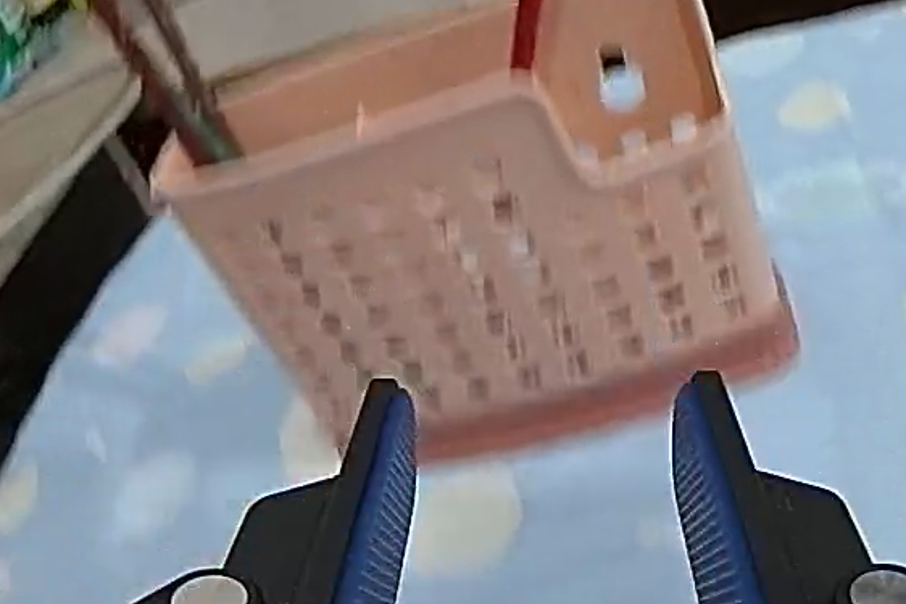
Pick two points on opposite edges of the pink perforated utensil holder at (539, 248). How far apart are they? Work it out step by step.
True size ≈ 15.6 cm
Edge pixels: (405, 28), (543, 438)
Size in the image = √((543 − 405)² + (438 − 28)²) = 433 px
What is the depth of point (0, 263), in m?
0.530
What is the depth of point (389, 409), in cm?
11.2
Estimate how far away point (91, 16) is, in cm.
95.2
